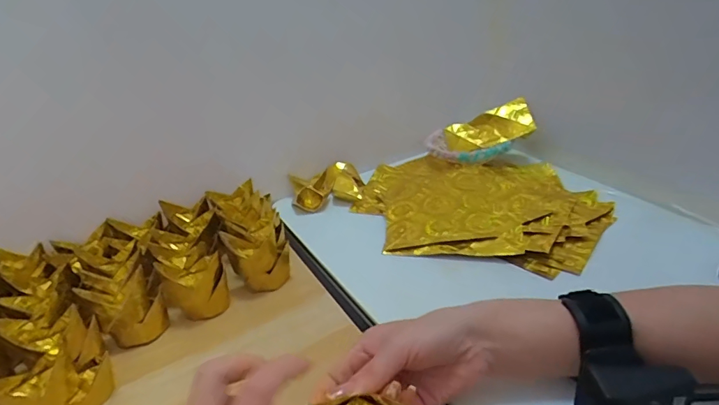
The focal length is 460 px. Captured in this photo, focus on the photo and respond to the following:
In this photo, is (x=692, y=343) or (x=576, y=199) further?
(x=576, y=199)

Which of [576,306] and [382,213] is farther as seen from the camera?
[382,213]

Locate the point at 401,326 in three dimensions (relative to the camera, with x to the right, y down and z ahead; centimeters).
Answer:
(3.0, 9.0, 33.8)

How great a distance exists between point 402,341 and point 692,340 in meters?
0.204

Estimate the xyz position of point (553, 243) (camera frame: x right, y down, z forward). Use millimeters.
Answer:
(203, 43, 484)

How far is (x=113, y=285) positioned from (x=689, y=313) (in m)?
0.487

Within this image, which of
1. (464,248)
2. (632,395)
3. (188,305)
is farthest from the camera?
(464,248)

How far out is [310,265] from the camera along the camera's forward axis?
20.82 inches

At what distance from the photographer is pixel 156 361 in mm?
419

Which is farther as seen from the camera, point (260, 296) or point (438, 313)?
point (260, 296)

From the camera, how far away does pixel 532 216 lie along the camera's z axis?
1.707 feet

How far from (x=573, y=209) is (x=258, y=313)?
1.227 feet

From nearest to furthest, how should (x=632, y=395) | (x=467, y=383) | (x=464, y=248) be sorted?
1. (x=632, y=395)
2. (x=467, y=383)
3. (x=464, y=248)

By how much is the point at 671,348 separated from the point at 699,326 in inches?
1.01

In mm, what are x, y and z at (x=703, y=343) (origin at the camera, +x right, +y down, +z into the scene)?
(242, 99, 325)

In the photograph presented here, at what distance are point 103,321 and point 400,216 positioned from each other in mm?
329

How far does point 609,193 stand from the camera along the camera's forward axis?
0.574 meters

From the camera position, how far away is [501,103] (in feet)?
2.175

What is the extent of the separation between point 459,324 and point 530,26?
30.1 cm

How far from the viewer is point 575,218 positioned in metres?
0.528

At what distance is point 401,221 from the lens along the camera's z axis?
1.810 feet

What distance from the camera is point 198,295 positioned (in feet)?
1.476

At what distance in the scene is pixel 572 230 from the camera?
504mm
